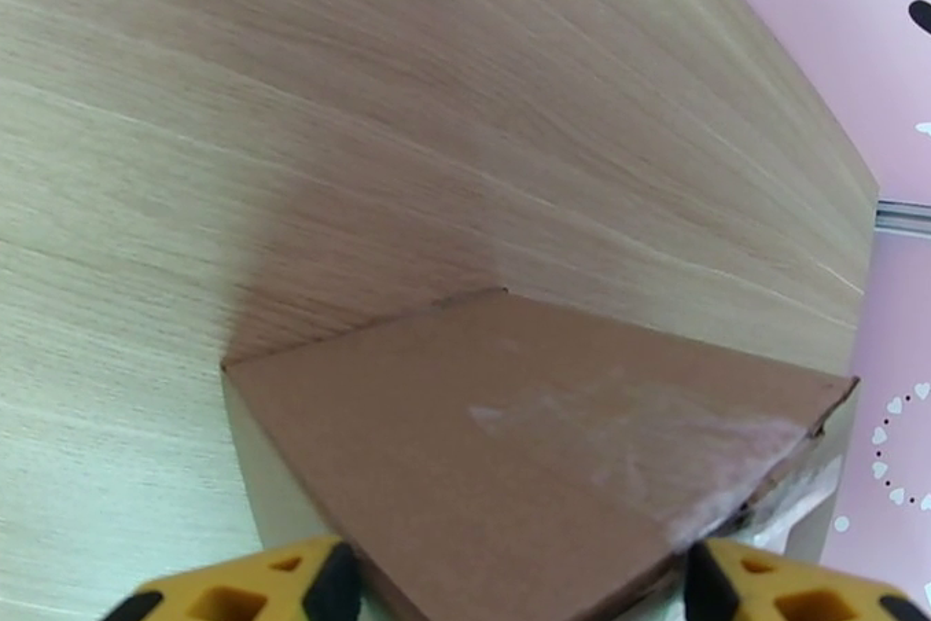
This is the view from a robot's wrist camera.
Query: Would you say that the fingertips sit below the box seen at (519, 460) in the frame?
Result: yes
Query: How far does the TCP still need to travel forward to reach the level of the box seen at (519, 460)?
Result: 0.030m
